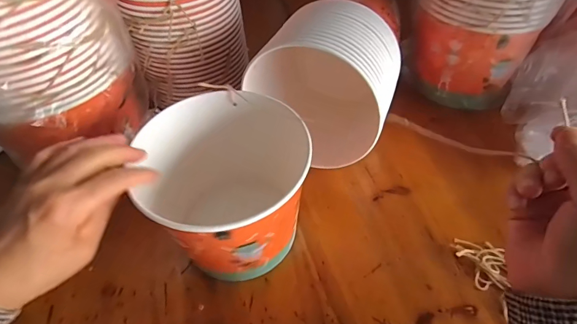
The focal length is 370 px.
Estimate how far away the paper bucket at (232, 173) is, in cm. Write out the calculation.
Edge pixels: (223, 90), (223, 280)
Real span ≈ 19.7 cm
Apparent span = 280 - 90 = 190 px
Distance = focal length × real span / apparent span = 370 × 19.7 / 190 = 38.4 cm
